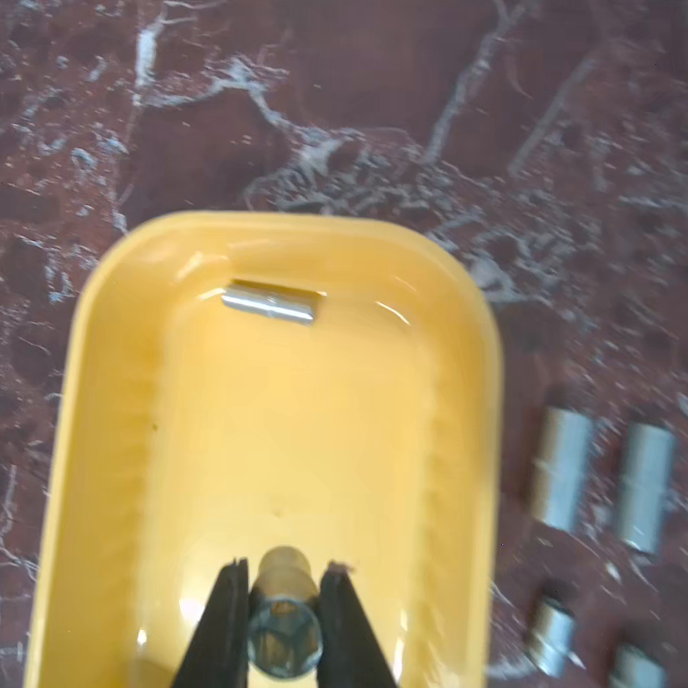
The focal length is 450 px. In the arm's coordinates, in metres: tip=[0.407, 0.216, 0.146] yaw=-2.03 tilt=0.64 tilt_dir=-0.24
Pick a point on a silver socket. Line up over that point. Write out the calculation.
Silver socket: at (284, 628)
Going straight down, the gripper lands at: (282, 587)
Error right in the picture ≈ 0.003 m
Error up in the picture ≈ -0.001 m
Picture right, in the arm's axes = (cos(yaw), sin(yaw)) = (cos(-2.03), sin(-2.03)) = (-0.443, -0.896)
Picture up, in the arm's axes = (-sin(yaw), cos(yaw)) = (0.896, -0.443)
Move = error right · picture right + error up · picture up = 0.003 · (-0.443, -0.896) + (-0.001) · (0.896, -0.443) = (-0.002, -0.002) m
Target = tip + move = (0.407, 0.216) + (-0.002, -0.002) = (0.405, 0.214) m
Length of the move = √((-0.002)² + (-0.002)²) = 0.003 m
Lined up to begin with (within 0.02 m)? 0.003 < 0.02, so yes
